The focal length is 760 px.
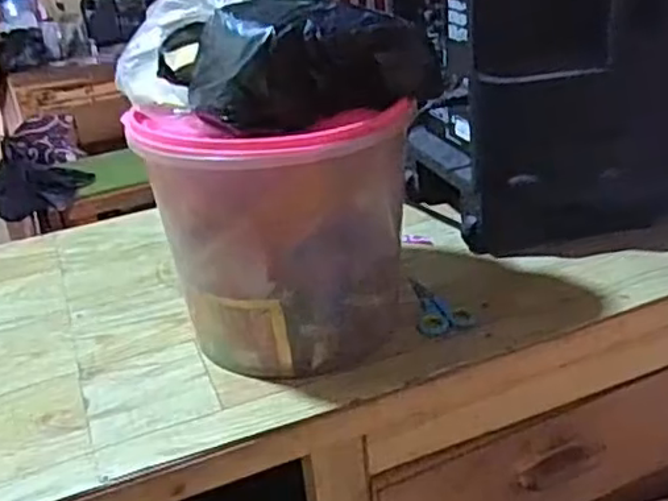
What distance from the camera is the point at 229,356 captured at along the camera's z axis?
72.6 cm

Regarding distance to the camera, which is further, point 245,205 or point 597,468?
point 597,468

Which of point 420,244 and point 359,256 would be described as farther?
point 420,244

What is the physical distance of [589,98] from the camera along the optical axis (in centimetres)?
79.5

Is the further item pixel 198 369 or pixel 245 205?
pixel 198 369

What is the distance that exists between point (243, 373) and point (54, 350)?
0.707ft

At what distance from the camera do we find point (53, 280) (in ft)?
3.081

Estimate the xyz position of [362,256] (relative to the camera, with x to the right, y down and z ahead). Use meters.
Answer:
(0.028, 0.005, 0.723)

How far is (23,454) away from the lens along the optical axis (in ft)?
2.148

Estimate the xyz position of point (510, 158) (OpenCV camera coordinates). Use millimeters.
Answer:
(195, -101, 830)

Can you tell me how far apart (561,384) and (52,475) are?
0.475 m

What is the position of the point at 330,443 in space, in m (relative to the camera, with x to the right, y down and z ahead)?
(-0.003, 0.172, 0.689)

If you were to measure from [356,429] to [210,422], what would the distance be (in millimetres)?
131

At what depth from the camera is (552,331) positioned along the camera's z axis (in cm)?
73.0

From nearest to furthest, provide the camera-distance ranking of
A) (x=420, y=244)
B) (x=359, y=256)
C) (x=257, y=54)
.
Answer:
(x=257, y=54)
(x=359, y=256)
(x=420, y=244)

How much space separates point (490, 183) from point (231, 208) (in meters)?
0.327

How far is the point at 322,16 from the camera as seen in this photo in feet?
2.028

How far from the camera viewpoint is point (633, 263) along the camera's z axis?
0.848 metres

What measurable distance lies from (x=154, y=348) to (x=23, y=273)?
285 millimetres

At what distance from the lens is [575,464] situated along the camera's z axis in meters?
0.790

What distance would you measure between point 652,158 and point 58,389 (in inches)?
26.13

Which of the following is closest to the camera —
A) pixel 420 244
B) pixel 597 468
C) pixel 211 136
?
pixel 211 136

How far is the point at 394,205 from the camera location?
71.8 centimetres
